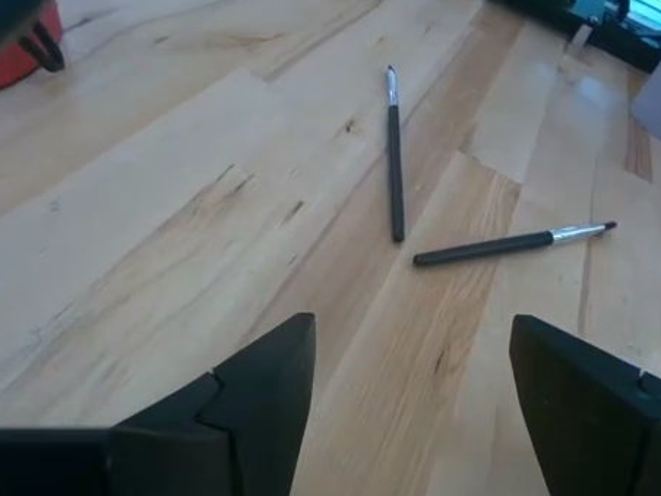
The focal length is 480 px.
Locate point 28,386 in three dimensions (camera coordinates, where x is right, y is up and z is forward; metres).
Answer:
(-0.088, -0.041, 0.145)

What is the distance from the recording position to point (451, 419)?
0.166 m

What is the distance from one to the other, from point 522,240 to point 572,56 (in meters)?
0.293

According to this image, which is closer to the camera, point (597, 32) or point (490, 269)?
point (490, 269)

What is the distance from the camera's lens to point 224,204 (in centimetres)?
20.8

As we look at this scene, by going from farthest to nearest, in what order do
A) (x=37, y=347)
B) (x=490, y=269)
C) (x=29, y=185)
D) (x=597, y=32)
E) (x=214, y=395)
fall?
(x=597, y=32) > (x=490, y=269) > (x=29, y=185) > (x=37, y=347) > (x=214, y=395)

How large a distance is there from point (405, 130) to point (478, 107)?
0.075 metres

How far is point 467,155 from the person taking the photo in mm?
276

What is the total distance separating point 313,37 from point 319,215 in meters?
0.166

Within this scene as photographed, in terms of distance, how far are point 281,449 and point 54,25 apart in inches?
10.13

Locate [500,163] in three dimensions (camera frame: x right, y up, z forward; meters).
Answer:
(0.103, 0.051, 0.279)

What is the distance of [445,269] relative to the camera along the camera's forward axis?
212 mm

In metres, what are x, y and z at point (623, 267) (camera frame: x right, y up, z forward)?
(0.160, -0.010, 0.244)

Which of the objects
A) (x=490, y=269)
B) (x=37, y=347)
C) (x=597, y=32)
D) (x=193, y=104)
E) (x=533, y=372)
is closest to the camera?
(x=533, y=372)

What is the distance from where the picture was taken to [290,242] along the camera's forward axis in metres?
0.203

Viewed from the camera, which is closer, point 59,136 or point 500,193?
point 59,136

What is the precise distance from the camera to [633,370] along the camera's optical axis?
0.072 metres

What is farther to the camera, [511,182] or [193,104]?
[511,182]

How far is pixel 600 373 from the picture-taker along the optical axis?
71 mm

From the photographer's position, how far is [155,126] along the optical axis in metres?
0.230

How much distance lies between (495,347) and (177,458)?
16.8 centimetres

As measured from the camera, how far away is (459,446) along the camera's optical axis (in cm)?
16.0

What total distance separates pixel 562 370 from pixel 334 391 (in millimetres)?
98
